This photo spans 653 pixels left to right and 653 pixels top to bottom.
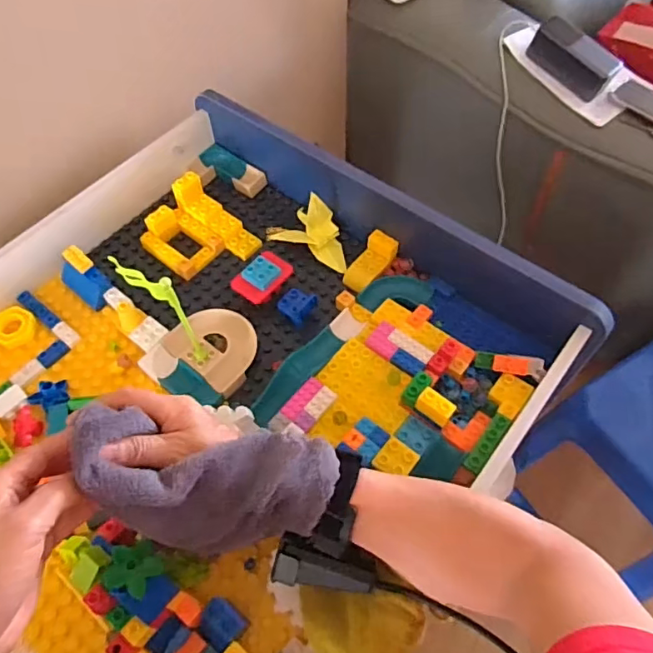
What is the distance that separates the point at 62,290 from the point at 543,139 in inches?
29.73

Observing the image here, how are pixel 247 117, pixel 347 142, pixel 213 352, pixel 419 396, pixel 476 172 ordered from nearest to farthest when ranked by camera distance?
pixel 419 396, pixel 213 352, pixel 247 117, pixel 476 172, pixel 347 142

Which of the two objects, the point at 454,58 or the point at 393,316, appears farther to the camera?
the point at 454,58

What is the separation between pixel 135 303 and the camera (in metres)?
0.600

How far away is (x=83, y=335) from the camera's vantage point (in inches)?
23.26

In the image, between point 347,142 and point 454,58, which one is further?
point 347,142

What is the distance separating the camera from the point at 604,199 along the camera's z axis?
2.844 feet

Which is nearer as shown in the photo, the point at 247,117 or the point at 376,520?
the point at 376,520

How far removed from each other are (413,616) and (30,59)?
0.805 m

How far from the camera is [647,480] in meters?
0.700

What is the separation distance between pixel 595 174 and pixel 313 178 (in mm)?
502

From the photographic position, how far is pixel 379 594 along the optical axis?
15.34 inches

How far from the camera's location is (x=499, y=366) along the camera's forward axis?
52.1cm

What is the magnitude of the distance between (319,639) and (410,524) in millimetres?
116

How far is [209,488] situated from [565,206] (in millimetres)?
793

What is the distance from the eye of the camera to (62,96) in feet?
2.524

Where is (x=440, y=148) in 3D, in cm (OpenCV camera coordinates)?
(21.1, -33.1, 98.8)

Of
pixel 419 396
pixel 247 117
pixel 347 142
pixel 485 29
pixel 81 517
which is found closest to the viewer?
pixel 81 517

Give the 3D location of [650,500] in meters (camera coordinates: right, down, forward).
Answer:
(0.430, 0.231, 0.704)

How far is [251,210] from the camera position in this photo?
0.689 meters

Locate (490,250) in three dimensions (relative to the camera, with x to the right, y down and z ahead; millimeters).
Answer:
(168, -78, 543)

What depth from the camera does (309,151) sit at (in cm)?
62.1

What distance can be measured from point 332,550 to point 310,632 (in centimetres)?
6.6
